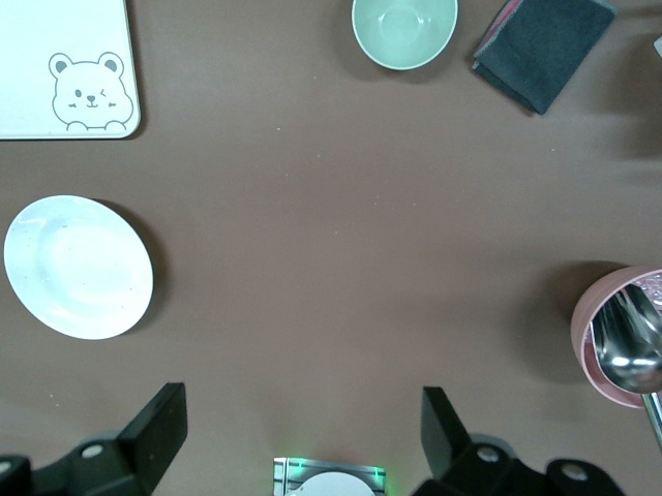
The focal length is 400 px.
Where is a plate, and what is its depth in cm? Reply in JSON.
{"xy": [77, 262], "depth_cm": 61.5}
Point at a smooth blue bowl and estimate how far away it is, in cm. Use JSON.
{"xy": [400, 33], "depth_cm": 49.8}
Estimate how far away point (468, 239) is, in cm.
57.5
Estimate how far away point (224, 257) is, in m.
0.606
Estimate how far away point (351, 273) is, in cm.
60.0
